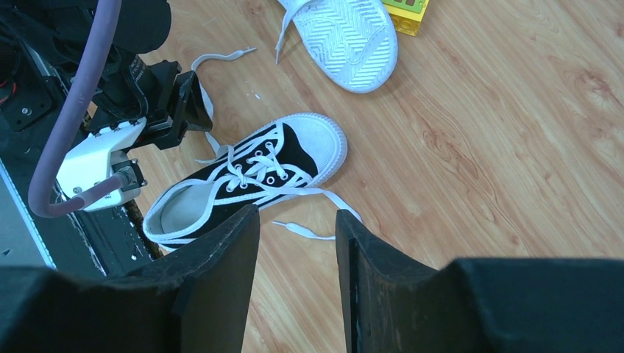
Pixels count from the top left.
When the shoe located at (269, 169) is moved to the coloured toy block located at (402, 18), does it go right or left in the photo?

Right.

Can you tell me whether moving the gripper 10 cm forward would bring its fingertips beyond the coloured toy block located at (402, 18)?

No.

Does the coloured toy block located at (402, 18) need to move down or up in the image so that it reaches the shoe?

Down.

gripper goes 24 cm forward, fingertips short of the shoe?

No.

